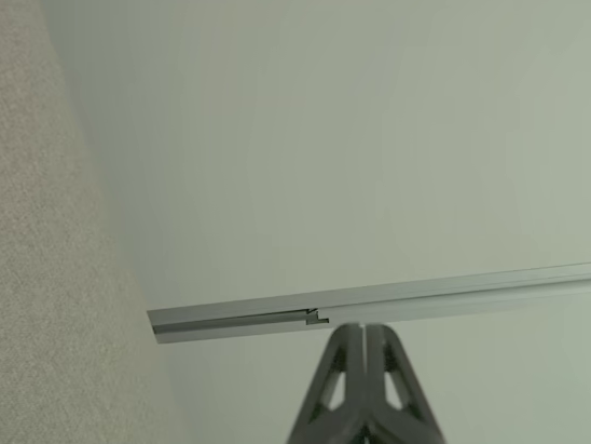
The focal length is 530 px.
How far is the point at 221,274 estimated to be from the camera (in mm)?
670

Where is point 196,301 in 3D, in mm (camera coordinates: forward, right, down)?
(693, -125, 103)

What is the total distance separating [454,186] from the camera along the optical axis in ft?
1.93

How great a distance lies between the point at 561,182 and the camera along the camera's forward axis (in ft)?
1.86

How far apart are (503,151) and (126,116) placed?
1.324 feet

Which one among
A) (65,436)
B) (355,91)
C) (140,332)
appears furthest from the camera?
(355,91)

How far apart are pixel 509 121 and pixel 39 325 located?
0.47 meters

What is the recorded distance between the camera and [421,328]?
677 mm

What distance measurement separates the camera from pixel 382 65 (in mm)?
544

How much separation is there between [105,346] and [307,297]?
34.5 centimetres

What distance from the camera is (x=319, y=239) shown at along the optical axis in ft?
2.09

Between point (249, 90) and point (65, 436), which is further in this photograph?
point (249, 90)

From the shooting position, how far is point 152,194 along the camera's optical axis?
0.63m

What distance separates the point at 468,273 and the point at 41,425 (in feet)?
1.63

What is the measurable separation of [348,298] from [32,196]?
42.9cm

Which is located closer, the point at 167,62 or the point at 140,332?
the point at 140,332

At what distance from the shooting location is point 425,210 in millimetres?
605

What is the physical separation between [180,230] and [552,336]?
1.627 ft

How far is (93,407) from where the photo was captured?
0.32m

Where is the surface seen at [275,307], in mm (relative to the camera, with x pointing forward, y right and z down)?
(684, -27, 111)

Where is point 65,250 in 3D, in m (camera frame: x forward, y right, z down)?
(0.323, -0.131, 0.017)

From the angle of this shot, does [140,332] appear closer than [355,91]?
Yes

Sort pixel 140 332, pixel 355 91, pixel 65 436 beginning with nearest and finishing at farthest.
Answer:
pixel 65 436
pixel 140 332
pixel 355 91
